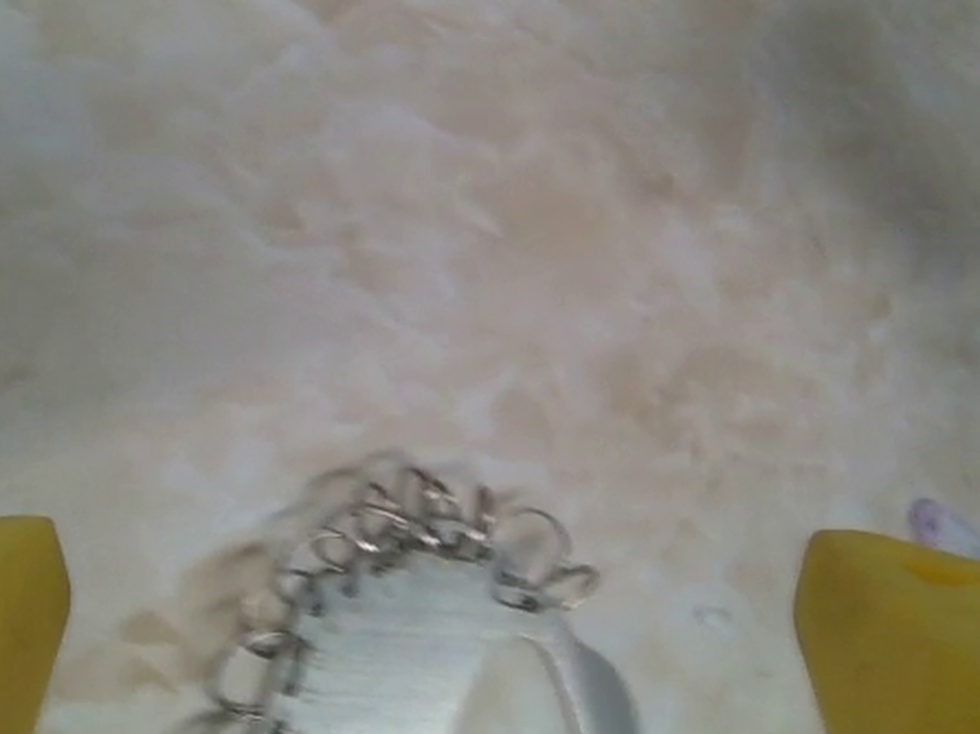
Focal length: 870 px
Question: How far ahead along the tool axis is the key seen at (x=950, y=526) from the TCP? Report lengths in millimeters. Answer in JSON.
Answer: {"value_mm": 190}

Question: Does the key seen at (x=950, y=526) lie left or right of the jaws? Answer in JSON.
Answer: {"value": "right"}

